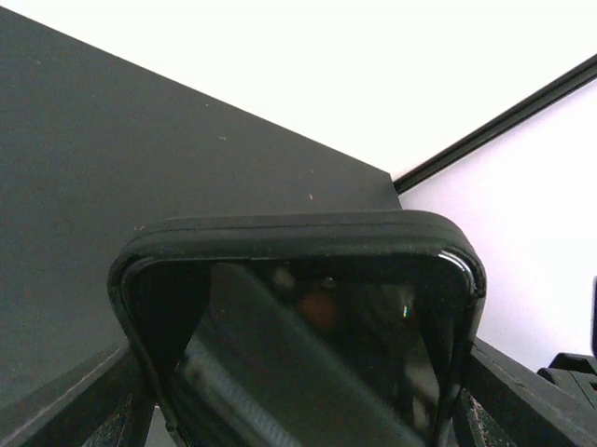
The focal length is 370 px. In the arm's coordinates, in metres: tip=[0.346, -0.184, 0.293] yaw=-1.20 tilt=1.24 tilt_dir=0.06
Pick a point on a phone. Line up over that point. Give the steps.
Phone: pixel (305, 330)
Where the gripper would land: (301, 352)
Gap right in the image: about -0.008 m
Gap up in the image: about 0.001 m
Image right, in the arm's axes = (cos(yaw), sin(yaw)) = (cos(-1.20), sin(-1.20)) = (0.362, -0.932)
Image up, in the arm's axes = (-sin(yaw), cos(yaw)) = (0.932, 0.362)
Move = gap right * image right + gap up * image up = -0.008 * (0.362, -0.932) + 0.001 * (0.932, 0.362) = (-0.002, 0.008) m
Target = tip + move = (0.346, -0.184) + (-0.002, 0.008) = (0.344, -0.176) m
Distance to move = sqrt((-0.002)^2 + 0.008^2) = 0.008 m
Lined up before moving (within 0.02 m)? 0.008 < 0.02, so yes
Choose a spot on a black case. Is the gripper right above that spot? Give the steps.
Black case: pixel (398, 232)
Where the gripper would land: (301, 352)
Gap right in the image: about -0.011 m (as if seen from straight overhead; perspective puts the point's pixel right of the landing spot)
Gap up in the image: about 0.012 m
Image right, in the arm's axes = (cos(yaw), sin(yaw)) = (cos(-1.20), sin(-1.20)) = (0.362, -0.932)
Image up, in the arm's axes = (-sin(yaw), cos(yaw)) = (0.932, 0.362)
Move = gap right * image right + gap up * image up = -0.011 * (0.362, -0.932) + 0.012 * (0.932, 0.362) = (0.007, 0.015) m
Target = tip + move = (0.346, -0.184) + (0.007, 0.015) = (0.353, -0.169) m
Distance to move = sqrt(0.007^2 + 0.015^2) = 0.017 m
Lined up (within 0.02 m)? 0.017 < 0.02, so yes
